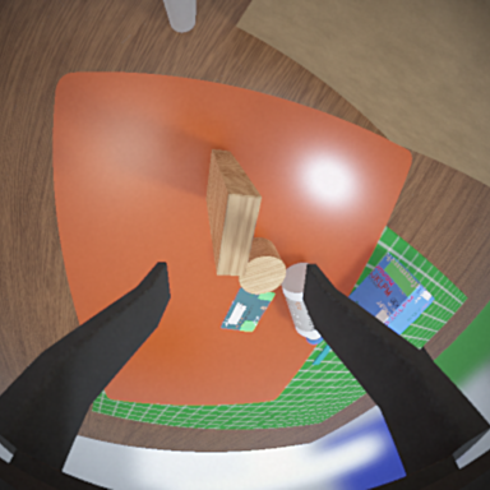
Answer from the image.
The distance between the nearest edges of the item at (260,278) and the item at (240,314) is 2.5 cm.
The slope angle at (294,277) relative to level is 90°.
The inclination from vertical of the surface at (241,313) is 90°.
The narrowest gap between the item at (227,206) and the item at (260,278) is 5.8 cm.
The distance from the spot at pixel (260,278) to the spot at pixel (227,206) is 16.0 cm.
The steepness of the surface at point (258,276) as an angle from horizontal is 0°.
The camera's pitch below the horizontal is 56°.
